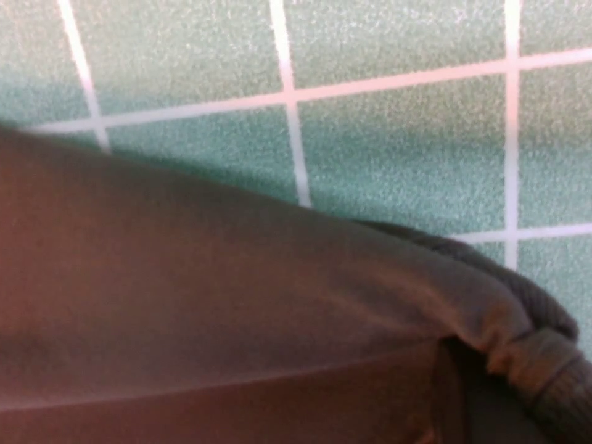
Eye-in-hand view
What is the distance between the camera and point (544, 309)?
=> 0.10 m.
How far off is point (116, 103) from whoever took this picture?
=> 0.13 m.
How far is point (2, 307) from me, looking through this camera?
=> 0.13 m.
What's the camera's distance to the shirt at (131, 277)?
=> 0.12 m.
